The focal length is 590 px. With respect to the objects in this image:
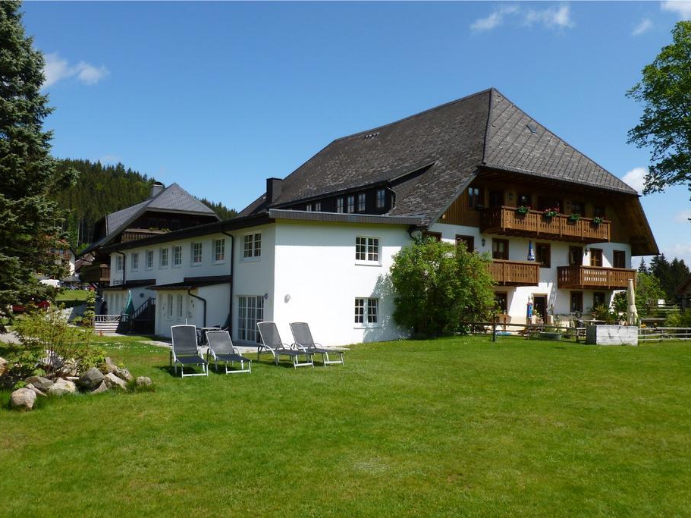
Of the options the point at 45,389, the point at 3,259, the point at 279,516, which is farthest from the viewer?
the point at 3,259

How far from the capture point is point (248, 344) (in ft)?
70.0

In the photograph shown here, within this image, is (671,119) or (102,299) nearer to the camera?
(671,119)

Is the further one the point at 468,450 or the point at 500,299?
the point at 500,299

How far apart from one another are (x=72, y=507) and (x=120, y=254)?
109ft

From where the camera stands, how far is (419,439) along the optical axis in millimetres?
8164

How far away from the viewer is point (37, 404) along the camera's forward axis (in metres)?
9.57

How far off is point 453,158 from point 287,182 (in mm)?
15005

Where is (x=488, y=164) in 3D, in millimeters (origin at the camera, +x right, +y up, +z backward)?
(6094, 4005, -25226)

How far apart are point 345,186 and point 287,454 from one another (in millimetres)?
24307

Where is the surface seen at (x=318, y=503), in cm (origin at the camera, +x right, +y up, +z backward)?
(-28, -248, -595)

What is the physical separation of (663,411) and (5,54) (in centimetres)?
1766

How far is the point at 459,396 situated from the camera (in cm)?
1106

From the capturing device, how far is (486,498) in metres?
6.16

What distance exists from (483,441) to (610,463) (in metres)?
1.57

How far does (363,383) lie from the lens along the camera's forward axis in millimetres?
12219

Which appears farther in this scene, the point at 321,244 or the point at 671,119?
the point at 671,119

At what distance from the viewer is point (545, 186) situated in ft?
94.7

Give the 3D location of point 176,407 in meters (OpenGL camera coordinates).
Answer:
(-2.81, -2.47, -9.71)

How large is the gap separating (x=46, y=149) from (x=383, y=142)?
21.9 meters

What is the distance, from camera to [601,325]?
2090 centimetres

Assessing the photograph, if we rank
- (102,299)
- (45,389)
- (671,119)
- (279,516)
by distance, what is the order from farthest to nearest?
1. (102,299)
2. (671,119)
3. (45,389)
4. (279,516)

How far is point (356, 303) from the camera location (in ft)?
74.3
